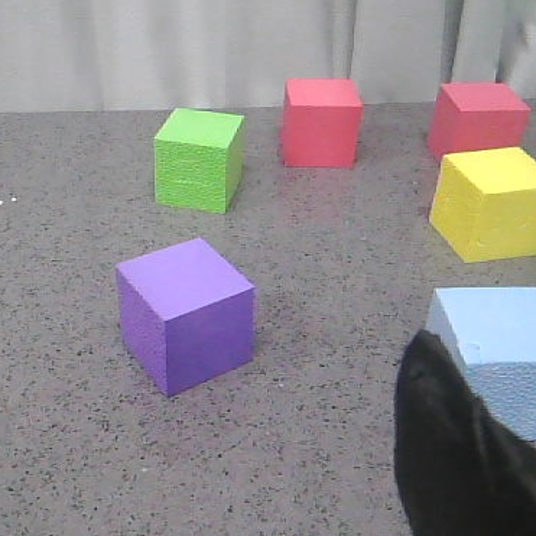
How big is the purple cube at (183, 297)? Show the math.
Real size ≈ 8.2 cm
Endpoints: (166, 248), (211, 378)
Apparent size = √((211 - 166)² + (378 - 248)²) = 138 px
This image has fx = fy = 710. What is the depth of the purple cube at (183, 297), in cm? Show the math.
Distance from the camera = focal length · real size / apparent size = 710 · 8.2 / 138 = 42.2 cm
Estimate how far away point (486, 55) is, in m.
0.74
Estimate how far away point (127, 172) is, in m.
0.63
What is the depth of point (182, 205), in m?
0.58
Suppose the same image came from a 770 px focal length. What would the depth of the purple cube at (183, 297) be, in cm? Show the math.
Distance from the camera = focal length · real size / apparent size = 770 · 8.2 / 138 = 45.8 cm
